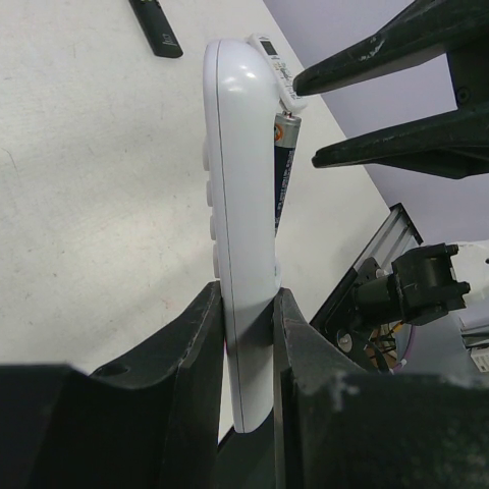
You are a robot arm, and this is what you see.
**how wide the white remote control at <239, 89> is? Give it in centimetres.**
1.8 centimetres.

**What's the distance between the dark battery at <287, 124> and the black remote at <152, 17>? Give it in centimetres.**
43.3 centimetres.

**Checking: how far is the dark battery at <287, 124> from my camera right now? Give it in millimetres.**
124 millimetres.

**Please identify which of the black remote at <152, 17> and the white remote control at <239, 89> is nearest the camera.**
The white remote control.

